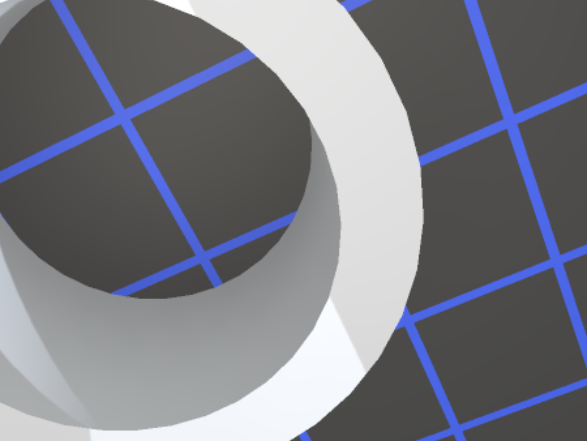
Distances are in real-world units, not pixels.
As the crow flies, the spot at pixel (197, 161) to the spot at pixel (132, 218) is 0.8 inches.
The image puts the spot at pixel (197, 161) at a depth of 5.8 inches.
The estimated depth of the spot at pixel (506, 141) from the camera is 6.0 inches.
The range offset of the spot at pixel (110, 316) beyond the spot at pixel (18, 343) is 0.9 inches.
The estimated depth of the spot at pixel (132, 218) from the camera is 6.0 inches.
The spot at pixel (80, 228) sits 6.0 inches from the camera.
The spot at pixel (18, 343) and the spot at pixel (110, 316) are 1.0 inches apart.
